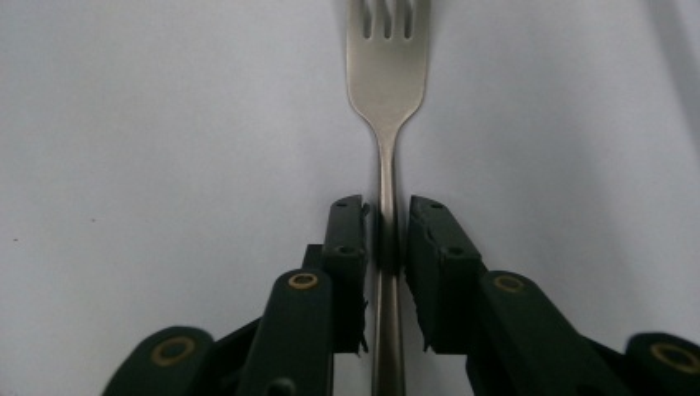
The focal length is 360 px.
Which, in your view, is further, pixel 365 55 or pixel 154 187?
pixel 154 187

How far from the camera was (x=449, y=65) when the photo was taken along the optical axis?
0.10 meters

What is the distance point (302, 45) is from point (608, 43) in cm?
9.1

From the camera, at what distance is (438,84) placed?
0.305ft

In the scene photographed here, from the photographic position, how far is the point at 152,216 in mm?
108

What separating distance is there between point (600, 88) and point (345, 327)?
4.06 inches

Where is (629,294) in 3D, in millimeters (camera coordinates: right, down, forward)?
(86, 30, 110)

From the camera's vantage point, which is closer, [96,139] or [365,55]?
[365,55]

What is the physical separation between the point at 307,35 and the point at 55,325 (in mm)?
117

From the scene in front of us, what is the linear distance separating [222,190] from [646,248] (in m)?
0.13

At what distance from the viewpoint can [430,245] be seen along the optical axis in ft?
0.24

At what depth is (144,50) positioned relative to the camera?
10.4 cm

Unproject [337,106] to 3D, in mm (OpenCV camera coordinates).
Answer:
(-4, -28, 108)

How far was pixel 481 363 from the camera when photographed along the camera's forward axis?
6.7 centimetres

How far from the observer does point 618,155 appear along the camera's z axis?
0.358ft

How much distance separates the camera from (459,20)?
0.11 metres
